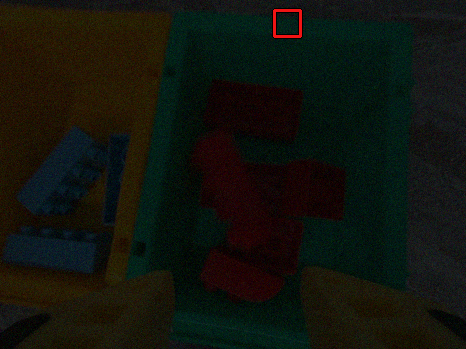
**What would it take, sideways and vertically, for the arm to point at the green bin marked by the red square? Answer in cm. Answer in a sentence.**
You'd go 2.6 centimeters to the right and 8.0 centimeters up.

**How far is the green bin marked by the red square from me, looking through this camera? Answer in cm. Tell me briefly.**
14.1 centimeters from the camera.

